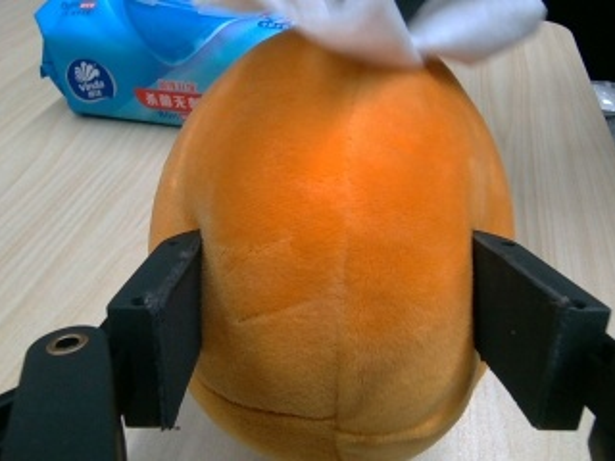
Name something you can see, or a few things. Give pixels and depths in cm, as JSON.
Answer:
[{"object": "orange plush", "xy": [337, 239], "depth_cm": 7.4}]

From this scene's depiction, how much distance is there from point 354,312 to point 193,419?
11.2cm

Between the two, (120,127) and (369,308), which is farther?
(120,127)

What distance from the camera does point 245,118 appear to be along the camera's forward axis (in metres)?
0.084

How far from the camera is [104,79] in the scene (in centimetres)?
25.9

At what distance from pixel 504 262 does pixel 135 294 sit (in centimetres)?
6.7

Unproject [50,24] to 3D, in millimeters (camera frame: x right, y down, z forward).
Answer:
(-157, -127, 250)

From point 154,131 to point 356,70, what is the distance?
0.749 feet

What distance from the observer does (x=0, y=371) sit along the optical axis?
0.551 ft

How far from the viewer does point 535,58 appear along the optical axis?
340 millimetres

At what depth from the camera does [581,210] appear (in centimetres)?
22.6

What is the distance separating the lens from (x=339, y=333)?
0.073 metres

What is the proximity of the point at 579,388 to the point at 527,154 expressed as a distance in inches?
8.71

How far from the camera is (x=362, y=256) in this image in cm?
7.4

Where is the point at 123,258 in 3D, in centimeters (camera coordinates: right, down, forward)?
(-9.2, 1.4, 20.7)

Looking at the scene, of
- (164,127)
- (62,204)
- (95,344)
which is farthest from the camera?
(164,127)

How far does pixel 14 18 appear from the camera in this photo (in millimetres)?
421

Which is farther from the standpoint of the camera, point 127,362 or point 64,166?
point 64,166
